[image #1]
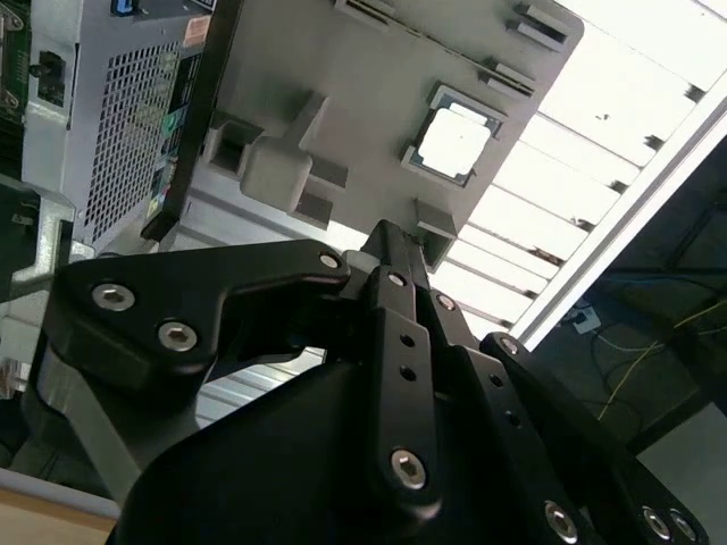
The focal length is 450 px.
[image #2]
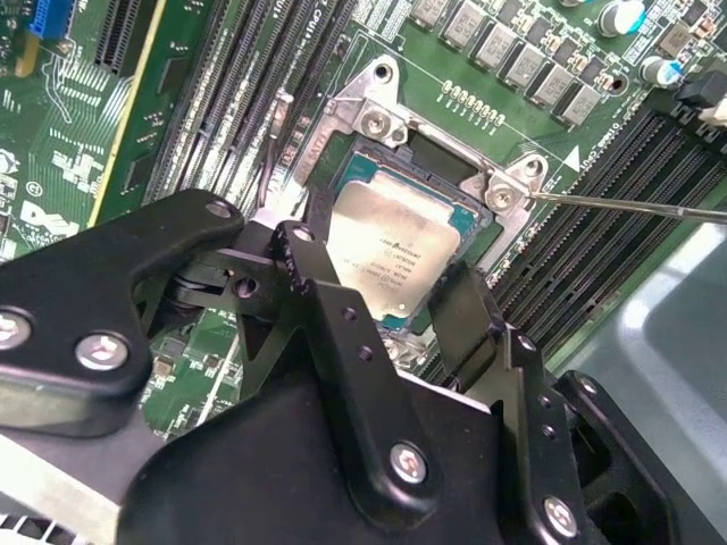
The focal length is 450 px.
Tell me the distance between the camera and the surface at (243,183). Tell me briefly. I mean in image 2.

That's 0.146 metres.

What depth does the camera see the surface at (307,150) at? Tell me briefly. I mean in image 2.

0.141 metres, roughly.

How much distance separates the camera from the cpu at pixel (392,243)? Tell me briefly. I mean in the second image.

Somewhere near 0.146 metres.

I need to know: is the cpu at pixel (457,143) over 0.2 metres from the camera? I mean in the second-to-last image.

Yes

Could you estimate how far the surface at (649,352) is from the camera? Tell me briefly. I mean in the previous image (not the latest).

1.483 metres or so.

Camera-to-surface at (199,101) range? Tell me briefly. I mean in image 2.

Depth: 0.134 metres.

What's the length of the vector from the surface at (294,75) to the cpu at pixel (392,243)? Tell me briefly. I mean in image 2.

Roughly 0.059 metres in a straight line.

